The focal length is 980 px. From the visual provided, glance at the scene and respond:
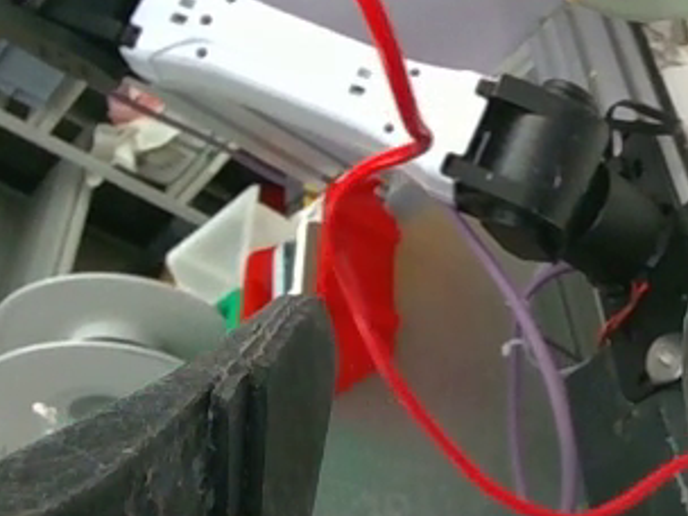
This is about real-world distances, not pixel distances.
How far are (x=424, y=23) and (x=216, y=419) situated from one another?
75.9 cm

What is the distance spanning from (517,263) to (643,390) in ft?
0.574

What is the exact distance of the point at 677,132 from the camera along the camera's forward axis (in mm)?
599

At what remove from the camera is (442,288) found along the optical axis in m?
0.759

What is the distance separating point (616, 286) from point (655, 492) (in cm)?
12.8

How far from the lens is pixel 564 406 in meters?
0.585

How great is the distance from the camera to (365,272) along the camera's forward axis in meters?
0.801

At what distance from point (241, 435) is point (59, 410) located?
777 mm

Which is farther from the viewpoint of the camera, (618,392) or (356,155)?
(356,155)

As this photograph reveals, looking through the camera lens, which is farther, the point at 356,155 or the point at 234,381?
the point at 356,155

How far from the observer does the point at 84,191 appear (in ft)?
9.339

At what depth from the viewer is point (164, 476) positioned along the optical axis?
0.291 ft

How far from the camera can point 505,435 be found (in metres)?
0.624

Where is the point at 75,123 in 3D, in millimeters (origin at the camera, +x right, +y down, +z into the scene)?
(-694, -364, 2782)

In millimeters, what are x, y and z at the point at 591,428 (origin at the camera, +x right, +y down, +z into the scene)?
(145, 100, 565)

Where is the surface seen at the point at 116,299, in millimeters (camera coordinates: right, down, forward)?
(-177, 32, 845)

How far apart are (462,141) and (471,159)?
0.035 ft

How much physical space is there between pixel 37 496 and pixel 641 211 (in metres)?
0.510

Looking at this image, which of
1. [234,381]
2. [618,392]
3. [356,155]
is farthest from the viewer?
[356,155]

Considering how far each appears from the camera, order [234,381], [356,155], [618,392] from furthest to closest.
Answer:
[356,155] → [618,392] → [234,381]

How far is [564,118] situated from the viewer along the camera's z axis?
50.5 centimetres

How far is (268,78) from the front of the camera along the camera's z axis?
53.3 cm
